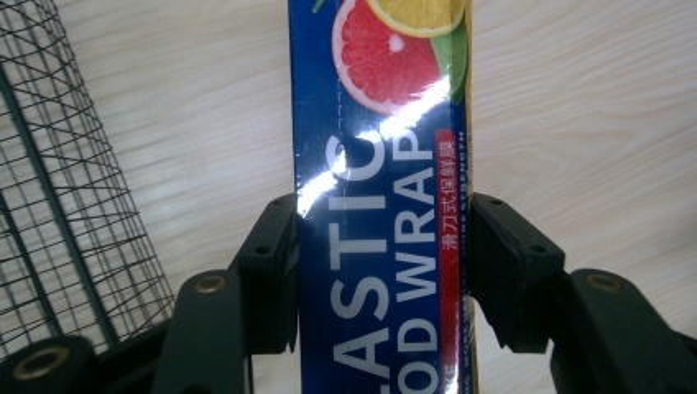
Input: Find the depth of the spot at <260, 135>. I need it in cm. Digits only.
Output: 24.9
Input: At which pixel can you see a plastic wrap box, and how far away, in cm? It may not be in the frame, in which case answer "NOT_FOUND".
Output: <382, 197>, 8.4 centimeters
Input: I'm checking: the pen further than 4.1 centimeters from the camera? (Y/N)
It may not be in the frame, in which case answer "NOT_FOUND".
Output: NOT_FOUND
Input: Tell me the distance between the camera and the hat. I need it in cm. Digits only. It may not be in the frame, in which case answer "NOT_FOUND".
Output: NOT_FOUND
